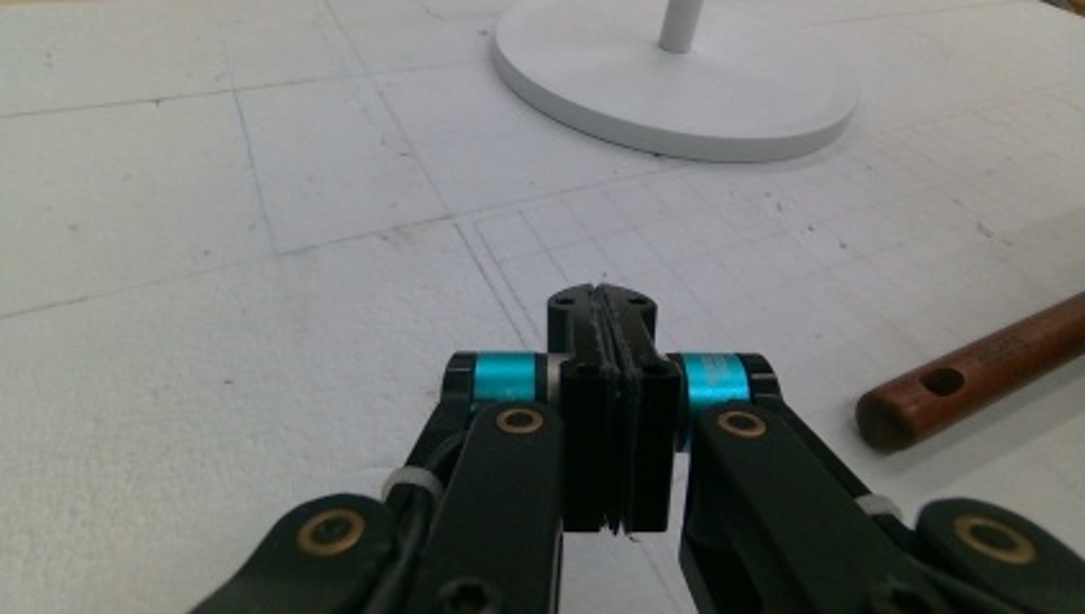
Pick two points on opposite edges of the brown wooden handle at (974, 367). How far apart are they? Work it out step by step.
True span ≈ 1.6 cm
Endpoints: (965, 348), (989, 399)
Span in pixels = √((989 - 965)² + (399 - 348)²) = 56 px
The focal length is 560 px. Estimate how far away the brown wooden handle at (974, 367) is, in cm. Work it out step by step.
Distance = focal length · true span / span in pixels = 560 · 1.6 / 56 = 16.0 cm
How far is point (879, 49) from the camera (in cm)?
38.2
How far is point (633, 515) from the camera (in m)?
0.082
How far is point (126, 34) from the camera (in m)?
0.297
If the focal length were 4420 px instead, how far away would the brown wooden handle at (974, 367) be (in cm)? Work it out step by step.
Distance = focal length · true span / span in pixels = 4420 · 1.6 / 56 = 126.3 cm
